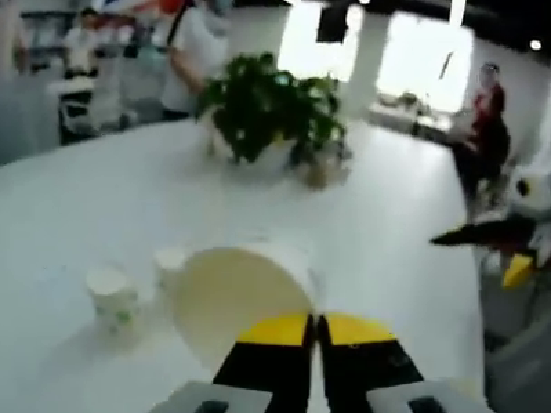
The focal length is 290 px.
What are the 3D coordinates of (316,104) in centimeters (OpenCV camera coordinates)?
(9.7, -24.6, 67.6)

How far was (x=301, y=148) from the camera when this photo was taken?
0.781 meters

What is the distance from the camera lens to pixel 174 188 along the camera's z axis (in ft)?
2.148

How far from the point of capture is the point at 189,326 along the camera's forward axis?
4.85 inches

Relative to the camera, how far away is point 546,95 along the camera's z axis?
3.175 meters

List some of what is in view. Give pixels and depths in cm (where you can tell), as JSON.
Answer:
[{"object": "potted plant", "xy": [271, 111], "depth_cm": 63.3}, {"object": "white table", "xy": [3, 332]}, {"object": "white paper cup", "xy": [234, 297], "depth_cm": 11.9}]

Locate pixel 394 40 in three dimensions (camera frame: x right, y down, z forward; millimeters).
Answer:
(2031, -2914, 4279)

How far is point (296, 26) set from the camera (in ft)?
15.525

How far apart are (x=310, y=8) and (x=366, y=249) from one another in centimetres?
547.0

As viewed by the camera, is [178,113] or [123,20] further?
[123,20]

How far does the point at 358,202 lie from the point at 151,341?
0.577 metres

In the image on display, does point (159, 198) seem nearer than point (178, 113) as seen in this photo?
Yes

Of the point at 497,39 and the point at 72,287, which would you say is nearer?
the point at 72,287

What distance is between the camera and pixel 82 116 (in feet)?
6.254

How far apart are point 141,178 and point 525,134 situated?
553.9 centimetres

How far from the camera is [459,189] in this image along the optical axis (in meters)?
0.927

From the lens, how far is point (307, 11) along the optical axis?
456.9 cm

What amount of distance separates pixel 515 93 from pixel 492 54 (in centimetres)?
79.6
